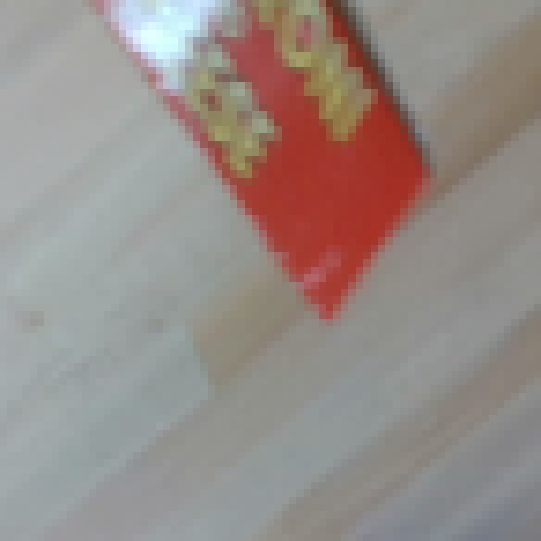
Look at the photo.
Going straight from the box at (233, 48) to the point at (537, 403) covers 35.4 centimetres.
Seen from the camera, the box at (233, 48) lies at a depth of 19.0 centimetres.
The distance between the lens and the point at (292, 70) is 19.6 centimetres.
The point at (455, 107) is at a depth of 41.1 centimetres.
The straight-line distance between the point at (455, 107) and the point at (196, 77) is 24.3 centimetres.
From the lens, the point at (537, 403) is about 49.8 centimetres away.
